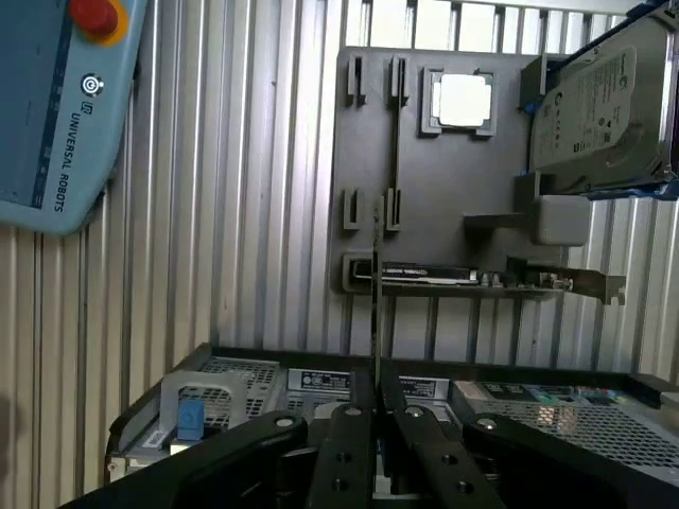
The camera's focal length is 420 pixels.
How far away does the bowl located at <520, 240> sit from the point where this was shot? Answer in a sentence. I can't see the bowl here.
teach pendant visible? Yep
Point <56, 362> — depth? Tell me briefly. Looks like 14.8 inches.
Range to point <542, 282>? Tell me briefly. Around 12.3 inches.
At which pixel can you see a silver hard drive, and how far away, in inches? <594, 105>, 11.0 inches
